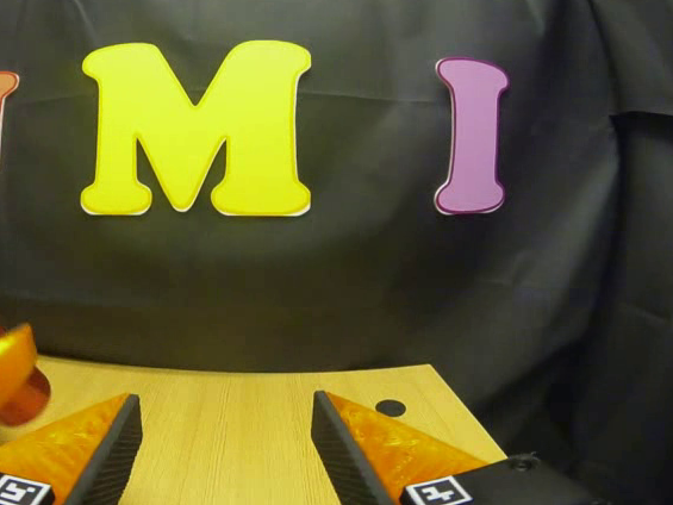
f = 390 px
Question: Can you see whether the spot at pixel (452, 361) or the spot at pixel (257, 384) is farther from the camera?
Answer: The more distant is the spot at pixel (452, 361).

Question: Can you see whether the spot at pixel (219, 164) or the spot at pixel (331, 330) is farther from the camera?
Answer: The more distant is the spot at pixel (331, 330).

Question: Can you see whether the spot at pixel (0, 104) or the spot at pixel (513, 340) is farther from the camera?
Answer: The more distant is the spot at pixel (513, 340).

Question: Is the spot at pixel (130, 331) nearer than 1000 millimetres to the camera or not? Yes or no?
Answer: yes

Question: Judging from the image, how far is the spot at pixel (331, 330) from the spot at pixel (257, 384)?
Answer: I'd say 176 millimetres.

